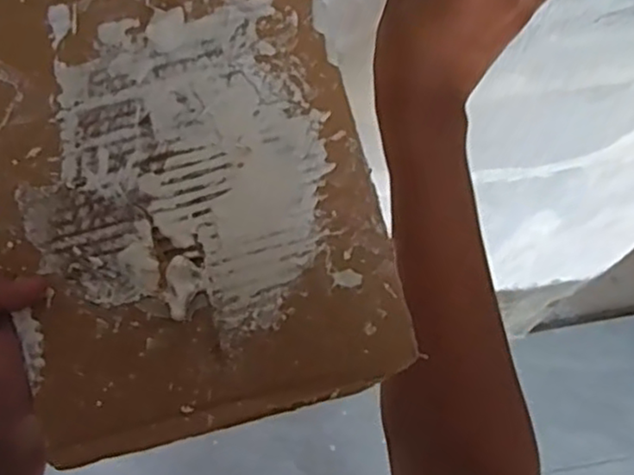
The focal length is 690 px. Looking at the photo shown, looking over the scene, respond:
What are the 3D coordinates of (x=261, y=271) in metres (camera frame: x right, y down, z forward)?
(-0.028, 0.017, 0.336)

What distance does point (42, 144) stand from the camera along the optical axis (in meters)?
0.34

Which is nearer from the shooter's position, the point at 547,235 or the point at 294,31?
the point at 294,31

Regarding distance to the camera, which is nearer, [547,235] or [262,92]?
[262,92]

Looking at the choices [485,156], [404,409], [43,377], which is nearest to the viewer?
[43,377]

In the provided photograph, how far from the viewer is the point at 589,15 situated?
1.736ft

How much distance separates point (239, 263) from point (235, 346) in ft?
0.14

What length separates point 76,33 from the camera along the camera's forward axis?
0.35m

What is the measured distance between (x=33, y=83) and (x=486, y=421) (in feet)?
1.00

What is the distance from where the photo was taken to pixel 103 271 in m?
0.33

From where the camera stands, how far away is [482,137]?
0.67 metres

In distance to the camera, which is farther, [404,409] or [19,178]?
[404,409]

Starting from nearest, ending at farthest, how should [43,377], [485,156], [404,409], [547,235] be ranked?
[43,377]
[404,409]
[485,156]
[547,235]

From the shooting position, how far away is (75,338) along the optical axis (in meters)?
0.33

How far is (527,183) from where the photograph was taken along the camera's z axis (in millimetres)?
792

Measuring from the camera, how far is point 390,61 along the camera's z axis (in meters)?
0.41

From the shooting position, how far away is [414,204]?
41.5 cm

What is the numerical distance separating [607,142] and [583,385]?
3.025ft

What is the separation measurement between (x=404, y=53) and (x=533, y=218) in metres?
0.55

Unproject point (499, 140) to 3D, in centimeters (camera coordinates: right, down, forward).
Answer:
(17.4, -9.3, 68.2)

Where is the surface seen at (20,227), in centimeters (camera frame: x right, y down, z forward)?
(-15.0, -0.5, 33.6)

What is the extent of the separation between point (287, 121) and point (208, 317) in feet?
0.35
